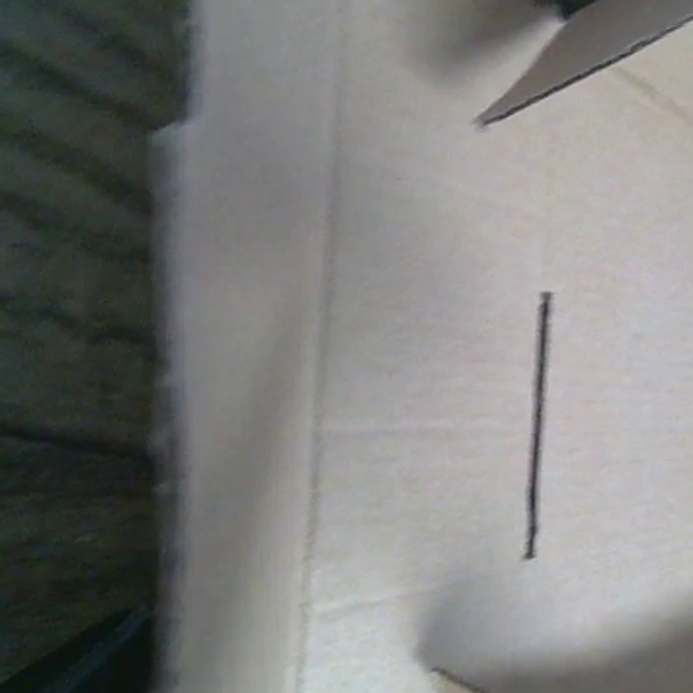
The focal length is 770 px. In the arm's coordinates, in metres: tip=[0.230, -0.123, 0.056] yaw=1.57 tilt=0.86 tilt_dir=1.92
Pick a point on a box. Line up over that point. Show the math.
Box: at (522, 379)
Spot straight below the gripper: (215, 535)
Error right in the picture ≈ 0.091 m
Error up in the picture ≈ 0.014 m
Picture right, in the arm's axes = (cos(yaw), sin(yaw)) = (cos(1.57), sin(1.57)) = (0.001, 1.000)
Picture up, in the arm's axes = (-sin(yaw), cos(yaw)) = (-1.000, 0.001)
Move = error right × picture right + error up × picture up = 0.091 × (0.001, 1.000) + 0.014 × (-1.000, 0.001) = (-0.014, 0.091) m
New position = tip + move = (0.230, -0.123) + (-0.014, 0.091) = (0.216, -0.032) m
Length of the move = √((-0.014)² + 0.091²) = 0.092 m
Already lined up (within 0.02 m)? 0.092 ≥ 0.02, so no
